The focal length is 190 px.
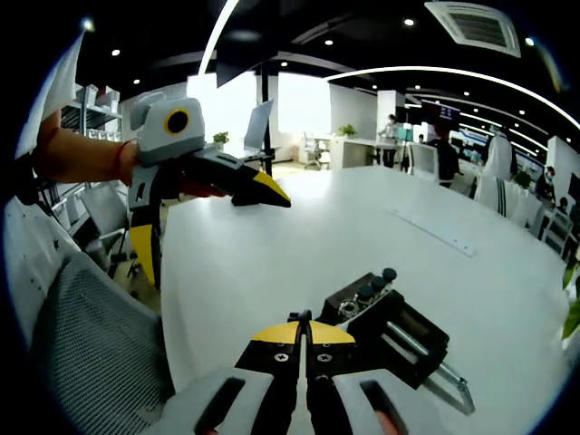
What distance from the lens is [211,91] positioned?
2.887 meters

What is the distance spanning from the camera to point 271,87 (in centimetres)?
359.0

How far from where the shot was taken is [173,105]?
0.409 feet

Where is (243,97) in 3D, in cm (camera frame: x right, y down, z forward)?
(-121.8, -294.2, 331.2)

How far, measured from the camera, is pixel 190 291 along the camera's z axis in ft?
0.875

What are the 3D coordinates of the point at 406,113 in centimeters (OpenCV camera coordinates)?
(209.6, -232.9, 281.6)

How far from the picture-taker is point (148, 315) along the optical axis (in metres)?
0.199

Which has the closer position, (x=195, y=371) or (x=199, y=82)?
(x=195, y=371)

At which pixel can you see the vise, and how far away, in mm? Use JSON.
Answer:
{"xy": [404, 332], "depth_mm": 165}

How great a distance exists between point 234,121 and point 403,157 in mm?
3706

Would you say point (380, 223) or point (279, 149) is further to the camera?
point (279, 149)

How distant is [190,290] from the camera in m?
0.268

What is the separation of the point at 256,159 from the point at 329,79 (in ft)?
17.147

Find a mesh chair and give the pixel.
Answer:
(87, 335)

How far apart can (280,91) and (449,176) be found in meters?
4.097

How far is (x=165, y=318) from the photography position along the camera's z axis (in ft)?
0.703

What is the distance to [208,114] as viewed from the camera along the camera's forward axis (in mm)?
3120

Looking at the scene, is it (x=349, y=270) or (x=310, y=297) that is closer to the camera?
(x=310, y=297)

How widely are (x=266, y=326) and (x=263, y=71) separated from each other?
3.374 ft
